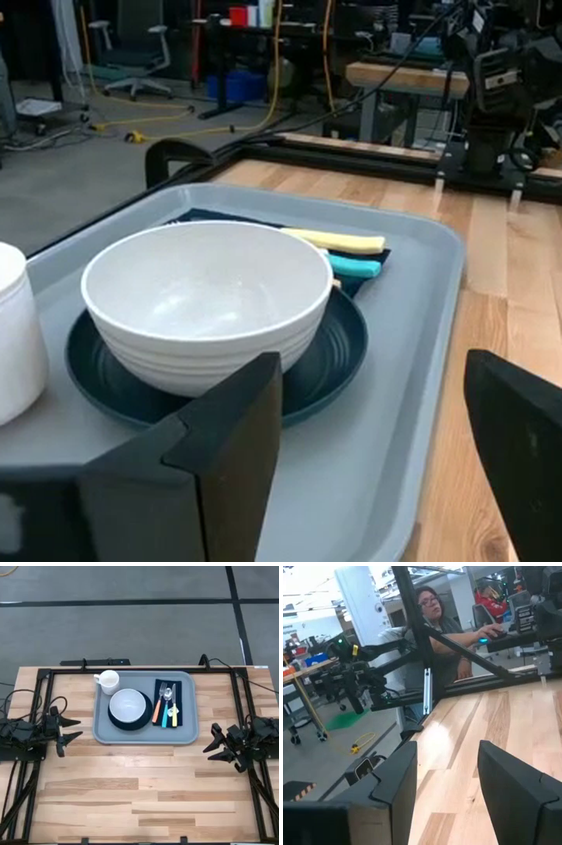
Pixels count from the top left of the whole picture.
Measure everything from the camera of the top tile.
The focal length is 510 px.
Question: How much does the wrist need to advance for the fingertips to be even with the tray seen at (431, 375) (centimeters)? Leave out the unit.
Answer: 19.8

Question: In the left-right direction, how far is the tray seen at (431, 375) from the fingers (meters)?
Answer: 0.054 right

